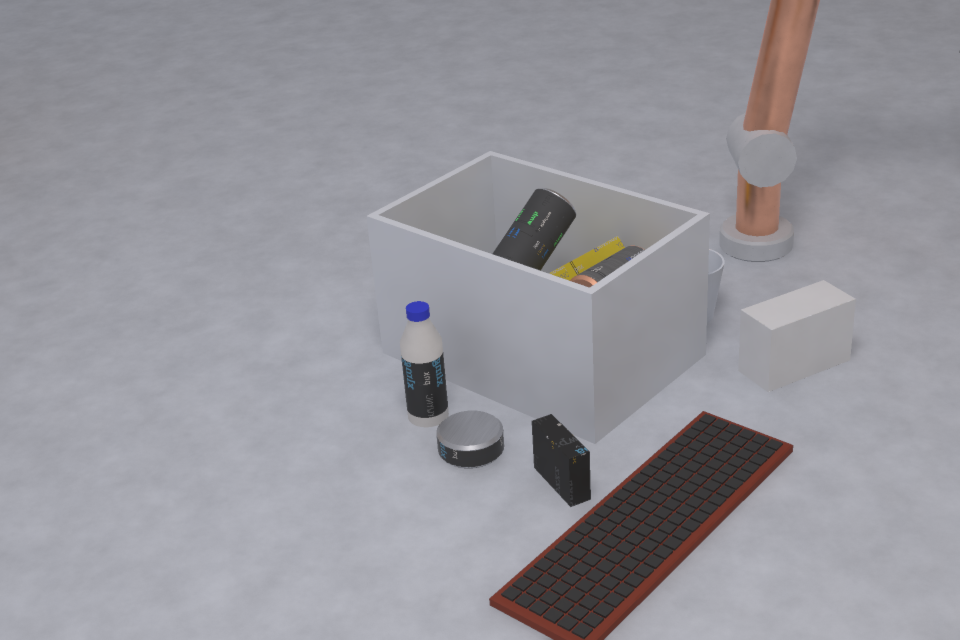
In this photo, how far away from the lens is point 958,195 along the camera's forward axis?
2215 mm

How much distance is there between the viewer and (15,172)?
2559 millimetres

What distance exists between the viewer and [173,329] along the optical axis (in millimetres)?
1995

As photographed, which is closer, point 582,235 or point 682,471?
point 682,471

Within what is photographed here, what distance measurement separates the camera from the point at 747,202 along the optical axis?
80.27 inches

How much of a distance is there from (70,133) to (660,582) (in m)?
1.781

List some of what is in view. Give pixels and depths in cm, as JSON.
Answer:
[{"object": "can", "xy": [537, 229], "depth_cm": 173.0}, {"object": "keyboard", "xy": [640, 531], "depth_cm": 149.9}]

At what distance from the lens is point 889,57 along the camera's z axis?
2796mm

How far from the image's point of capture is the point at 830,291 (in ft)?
5.821

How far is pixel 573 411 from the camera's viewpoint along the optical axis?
1.677m

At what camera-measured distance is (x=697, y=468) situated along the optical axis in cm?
159.2

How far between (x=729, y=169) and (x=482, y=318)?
82.9 centimetres

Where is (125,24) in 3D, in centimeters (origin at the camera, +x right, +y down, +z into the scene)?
(-90.1, -75.1, 334.2)

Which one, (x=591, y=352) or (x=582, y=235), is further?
(x=582, y=235)

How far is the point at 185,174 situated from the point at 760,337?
1.243 meters

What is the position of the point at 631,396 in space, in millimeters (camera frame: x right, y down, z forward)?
(197, 100, 1712)

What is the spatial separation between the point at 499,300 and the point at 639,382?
215 mm

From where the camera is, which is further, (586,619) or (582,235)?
(582,235)
